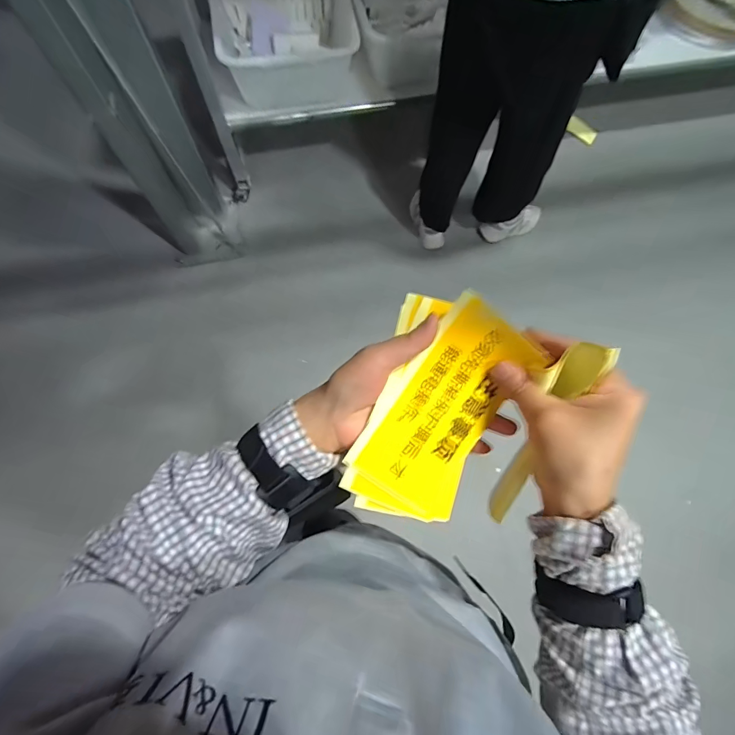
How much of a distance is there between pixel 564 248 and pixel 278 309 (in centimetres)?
112.1

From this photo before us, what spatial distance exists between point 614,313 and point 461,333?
1.38 meters

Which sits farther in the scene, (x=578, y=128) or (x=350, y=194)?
(x=578, y=128)

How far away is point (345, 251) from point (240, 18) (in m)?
0.76

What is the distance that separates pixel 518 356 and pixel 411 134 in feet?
4.58

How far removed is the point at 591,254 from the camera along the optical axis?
1464 millimetres

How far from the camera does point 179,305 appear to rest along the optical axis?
1388 mm

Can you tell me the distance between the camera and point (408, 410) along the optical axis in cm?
29.9

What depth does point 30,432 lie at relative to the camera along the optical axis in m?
1.60

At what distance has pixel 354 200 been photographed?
154.0cm

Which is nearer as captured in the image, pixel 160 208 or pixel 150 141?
pixel 150 141

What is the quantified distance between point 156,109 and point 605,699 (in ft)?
4.92

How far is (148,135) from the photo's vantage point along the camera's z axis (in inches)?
41.89

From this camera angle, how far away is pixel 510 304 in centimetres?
160.2

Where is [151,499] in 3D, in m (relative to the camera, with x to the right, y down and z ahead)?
(-0.160, 0.098, 0.297)

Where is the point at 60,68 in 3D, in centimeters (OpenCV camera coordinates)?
(-63.2, -61.6, 82.5)

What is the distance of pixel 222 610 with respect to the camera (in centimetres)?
22.1

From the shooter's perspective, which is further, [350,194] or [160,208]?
[350,194]

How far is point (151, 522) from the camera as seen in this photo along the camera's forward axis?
0.957ft

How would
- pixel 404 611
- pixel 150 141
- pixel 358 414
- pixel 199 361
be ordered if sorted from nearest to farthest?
pixel 404 611 → pixel 358 414 → pixel 150 141 → pixel 199 361

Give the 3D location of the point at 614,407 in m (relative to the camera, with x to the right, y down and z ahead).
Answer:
(0.154, 0.025, 0.249)

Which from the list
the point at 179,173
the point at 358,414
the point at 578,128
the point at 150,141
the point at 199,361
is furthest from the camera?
the point at 578,128

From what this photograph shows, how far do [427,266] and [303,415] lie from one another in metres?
1.41
